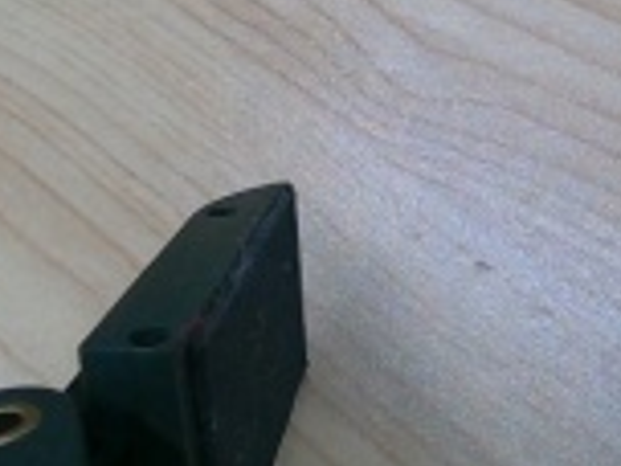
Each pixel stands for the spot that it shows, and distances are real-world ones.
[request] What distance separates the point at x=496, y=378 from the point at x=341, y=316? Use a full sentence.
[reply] The point at x=496, y=378 and the point at x=341, y=316 are 2.1 centimetres apart.
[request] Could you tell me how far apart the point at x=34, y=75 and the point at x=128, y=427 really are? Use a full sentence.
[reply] Between the point at x=34, y=75 and the point at x=128, y=427, the distance is 8.3 centimetres.
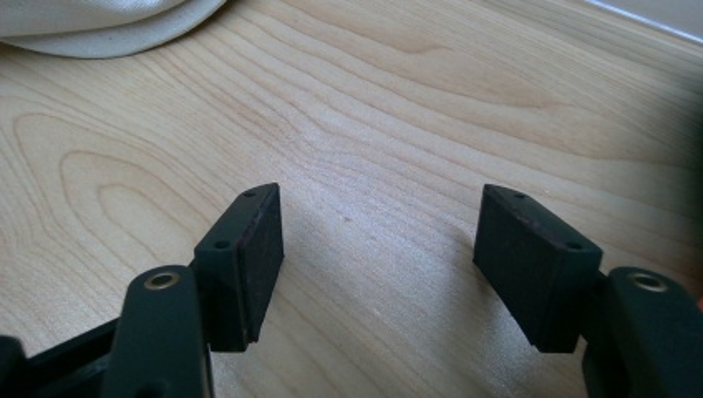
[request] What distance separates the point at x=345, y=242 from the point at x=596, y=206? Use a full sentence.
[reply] The point at x=345, y=242 and the point at x=596, y=206 are 8.2 centimetres apart.
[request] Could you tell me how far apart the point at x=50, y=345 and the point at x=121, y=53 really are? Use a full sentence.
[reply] Between the point at x=50, y=345 and the point at x=121, y=53, the distance is 11.5 centimetres.
